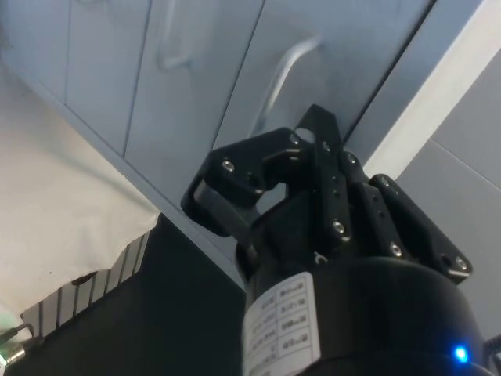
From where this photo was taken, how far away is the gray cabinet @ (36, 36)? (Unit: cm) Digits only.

40.2

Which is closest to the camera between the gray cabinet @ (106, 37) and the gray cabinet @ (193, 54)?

gray cabinet @ (193, 54)

